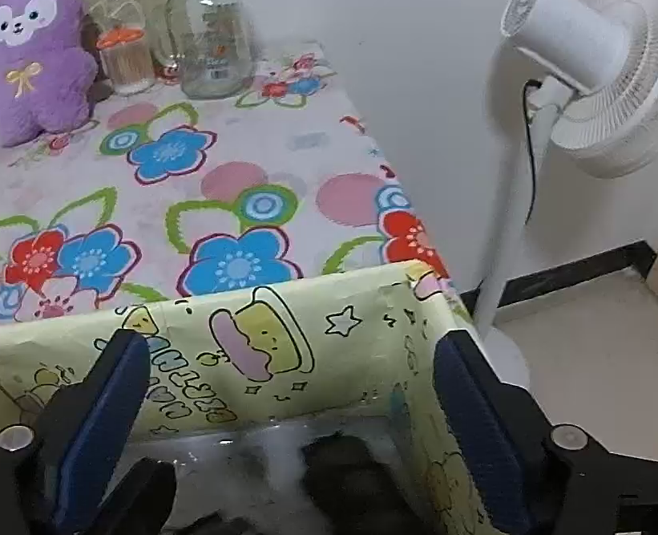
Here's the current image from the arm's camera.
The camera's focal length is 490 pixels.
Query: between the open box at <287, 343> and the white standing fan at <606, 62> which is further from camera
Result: The white standing fan.
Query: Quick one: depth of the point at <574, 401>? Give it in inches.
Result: About 39.3 inches.
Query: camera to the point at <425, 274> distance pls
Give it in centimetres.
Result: 17.3 centimetres.
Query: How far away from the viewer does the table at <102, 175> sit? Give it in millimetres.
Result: 407 millimetres or so.
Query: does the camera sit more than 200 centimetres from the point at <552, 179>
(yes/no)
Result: no
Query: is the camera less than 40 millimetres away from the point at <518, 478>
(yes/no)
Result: no
